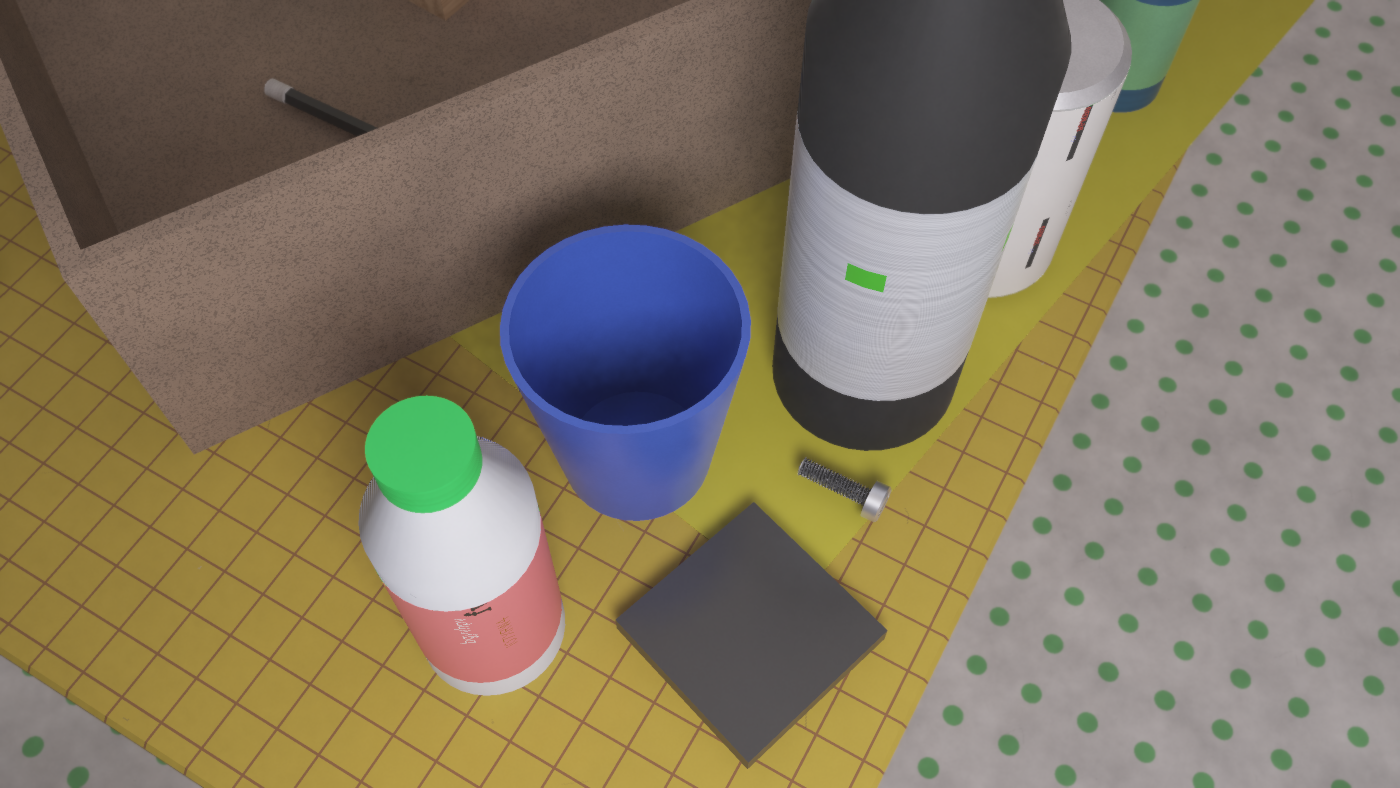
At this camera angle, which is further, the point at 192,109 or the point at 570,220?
the point at 192,109

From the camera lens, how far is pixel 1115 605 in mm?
1233

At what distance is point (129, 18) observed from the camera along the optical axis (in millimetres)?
619

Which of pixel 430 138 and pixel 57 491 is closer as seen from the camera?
pixel 430 138

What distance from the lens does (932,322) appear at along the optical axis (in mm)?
423

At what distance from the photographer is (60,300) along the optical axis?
537 mm

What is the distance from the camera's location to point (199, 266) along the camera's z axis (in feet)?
1.386

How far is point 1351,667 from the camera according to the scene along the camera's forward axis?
3.941 ft

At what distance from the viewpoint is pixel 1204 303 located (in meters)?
1.416

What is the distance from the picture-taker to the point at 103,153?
0.575 meters

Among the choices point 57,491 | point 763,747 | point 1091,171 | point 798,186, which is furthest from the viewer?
point 1091,171

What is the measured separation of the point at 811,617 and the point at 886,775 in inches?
29.72

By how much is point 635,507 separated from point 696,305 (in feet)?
0.260

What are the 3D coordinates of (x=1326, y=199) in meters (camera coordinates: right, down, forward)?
(0.748, -0.232, 1.493)

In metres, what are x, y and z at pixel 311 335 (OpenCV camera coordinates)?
(-0.149, -0.022, 0.480)

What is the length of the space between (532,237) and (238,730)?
0.215 metres

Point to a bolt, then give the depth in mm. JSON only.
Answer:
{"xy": [848, 488], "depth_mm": 480}

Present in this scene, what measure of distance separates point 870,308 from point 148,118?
37.1 centimetres

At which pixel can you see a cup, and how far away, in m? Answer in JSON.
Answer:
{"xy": [628, 362], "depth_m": 0.495}
